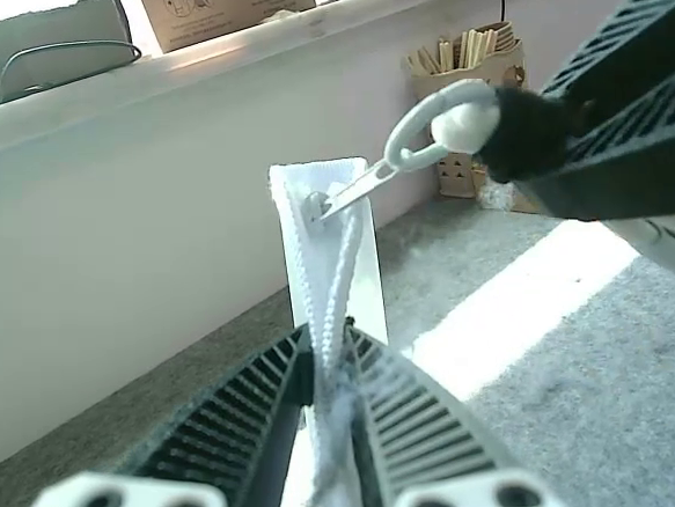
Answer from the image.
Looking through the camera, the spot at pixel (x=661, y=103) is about 8.9 centimetres away.
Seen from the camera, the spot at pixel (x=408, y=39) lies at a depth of 66.9 centimetres.
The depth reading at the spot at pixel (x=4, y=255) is 47.0 centimetres.
